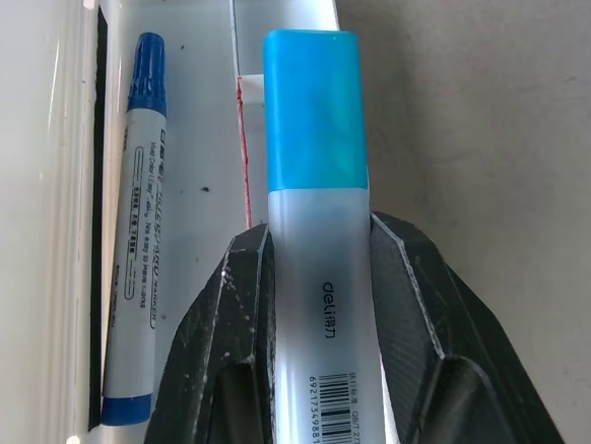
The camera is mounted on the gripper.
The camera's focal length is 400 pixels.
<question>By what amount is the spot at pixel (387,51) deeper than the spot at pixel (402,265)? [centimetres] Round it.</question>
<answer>8 cm</answer>
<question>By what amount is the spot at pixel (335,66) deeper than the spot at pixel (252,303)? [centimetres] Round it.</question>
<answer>3 cm</answer>
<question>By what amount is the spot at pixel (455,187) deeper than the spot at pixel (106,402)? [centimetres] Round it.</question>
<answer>4 cm</answer>
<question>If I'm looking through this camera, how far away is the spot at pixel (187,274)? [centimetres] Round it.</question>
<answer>13 cm</answer>
